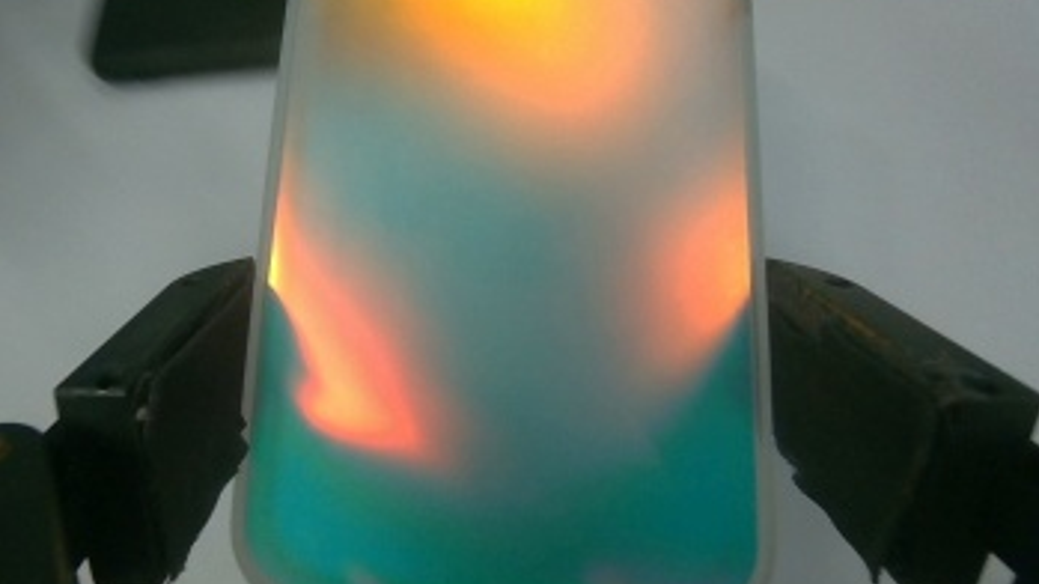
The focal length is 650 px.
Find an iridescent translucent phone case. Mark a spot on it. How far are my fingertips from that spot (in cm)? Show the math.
Where the fingertips would meet: at (487, 302), depth ≈ 11.2 cm
Iridescent translucent phone case: at (522, 207), depth ≈ 8.4 cm
Forward = object depth - fingertip depth = 8.4 - 11.2 = -2.8 cm
Right of the fingertips ≈ 0.2 cm
Down from the fingertips ≈ -1.4 cm
Distance = √(forward² + right² + down²) = √((-2.8)² + 0.2² + (-1.4)²) = 3.1 cm
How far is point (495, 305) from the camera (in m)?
0.082
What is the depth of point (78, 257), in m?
0.191
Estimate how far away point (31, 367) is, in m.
0.179
